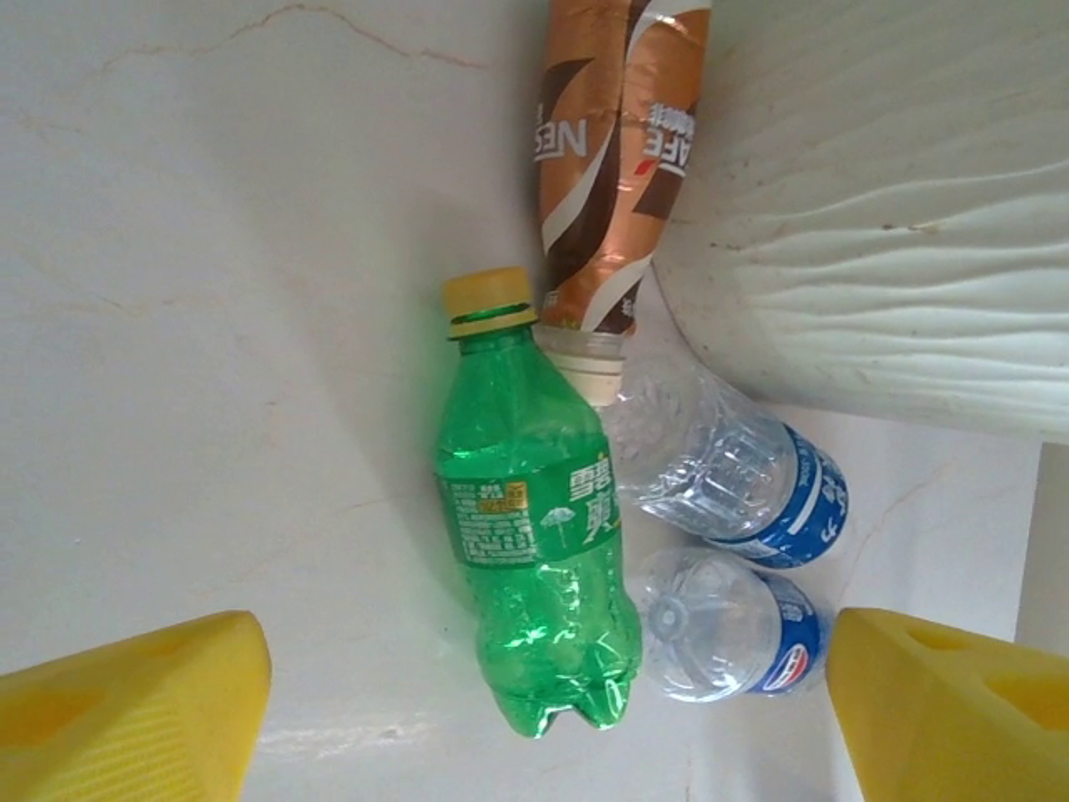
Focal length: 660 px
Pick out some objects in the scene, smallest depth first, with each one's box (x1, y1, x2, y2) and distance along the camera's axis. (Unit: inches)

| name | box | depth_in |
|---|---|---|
| green plastic bottle | [436, 267, 641, 737] | 8.2 |
| white textured pot | [655, 0, 1069, 441] | 8.3 |
| clear plastic bottle | [600, 356, 849, 568] | 9.9 |
| clear plastic bottle | [633, 548, 830, 702] | 10.5 |

